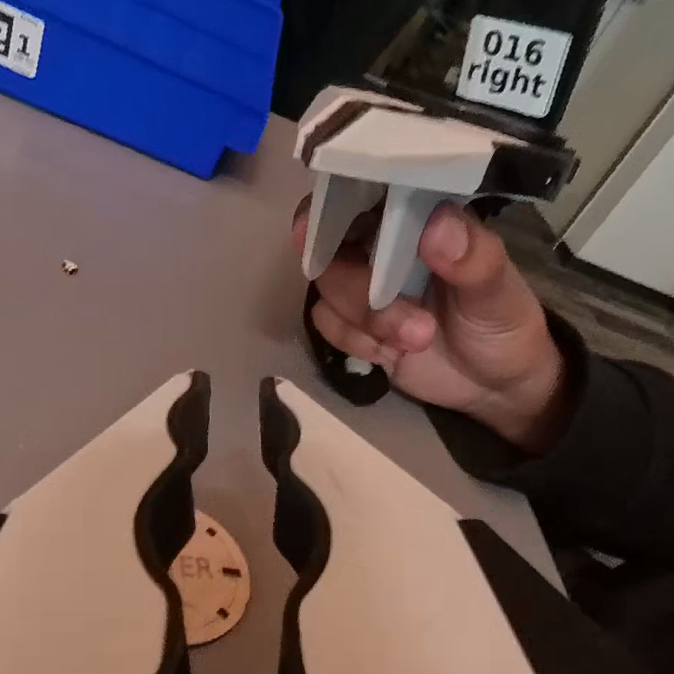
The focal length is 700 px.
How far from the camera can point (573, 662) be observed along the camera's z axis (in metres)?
0.07

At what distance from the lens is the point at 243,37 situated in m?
0.39

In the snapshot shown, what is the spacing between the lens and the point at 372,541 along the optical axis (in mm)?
89

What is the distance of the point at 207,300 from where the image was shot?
33.3 cm

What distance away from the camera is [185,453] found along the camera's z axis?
0.11m

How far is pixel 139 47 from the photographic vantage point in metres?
0.39
